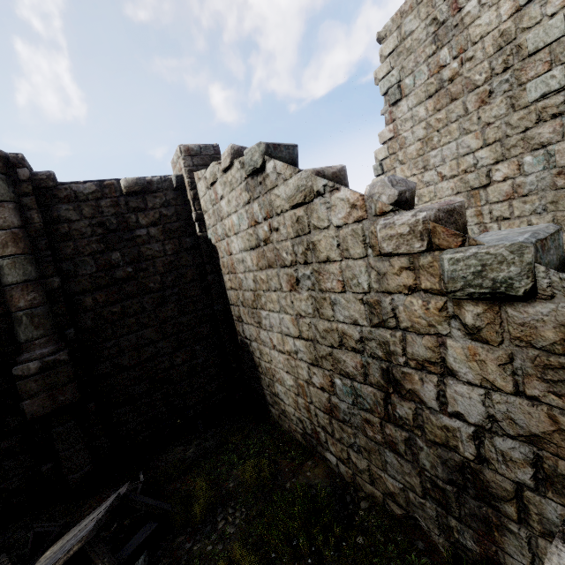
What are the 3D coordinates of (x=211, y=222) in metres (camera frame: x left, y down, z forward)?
(2.09, -1.75, 8.31)

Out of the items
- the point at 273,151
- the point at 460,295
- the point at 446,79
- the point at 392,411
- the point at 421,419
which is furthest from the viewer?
the point at 446,79

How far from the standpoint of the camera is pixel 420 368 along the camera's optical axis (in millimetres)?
3363

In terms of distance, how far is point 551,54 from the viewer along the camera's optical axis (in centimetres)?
496

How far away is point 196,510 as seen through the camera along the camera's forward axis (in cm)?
530

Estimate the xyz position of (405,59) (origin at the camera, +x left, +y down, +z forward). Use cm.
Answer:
(-324, -586, 742)

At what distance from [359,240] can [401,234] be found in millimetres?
655

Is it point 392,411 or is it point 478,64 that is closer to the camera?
point 392,411

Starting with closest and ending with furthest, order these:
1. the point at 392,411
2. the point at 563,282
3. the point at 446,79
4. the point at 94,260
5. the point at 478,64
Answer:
the point at 563,282
the point at 392,411
the point at 478,64
the point at 446,79
the point at 94,260

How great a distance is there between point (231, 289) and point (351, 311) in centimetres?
471

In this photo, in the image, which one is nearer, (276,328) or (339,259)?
(339,259)

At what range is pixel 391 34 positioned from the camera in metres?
7.61

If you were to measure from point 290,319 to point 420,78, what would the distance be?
699cm

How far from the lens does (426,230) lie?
288cm

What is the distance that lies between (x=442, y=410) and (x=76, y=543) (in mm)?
5394

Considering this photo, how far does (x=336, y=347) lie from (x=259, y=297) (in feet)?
8.38

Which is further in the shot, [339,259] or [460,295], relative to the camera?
[339,259]

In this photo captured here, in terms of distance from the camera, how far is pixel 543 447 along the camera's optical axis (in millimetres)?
2504

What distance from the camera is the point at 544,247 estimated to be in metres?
2.37

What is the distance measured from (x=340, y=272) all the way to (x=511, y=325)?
208 cm

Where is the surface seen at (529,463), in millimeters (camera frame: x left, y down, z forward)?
(-2298, 1690, 2631)

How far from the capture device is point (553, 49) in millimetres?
4934

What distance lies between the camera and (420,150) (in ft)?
25.2
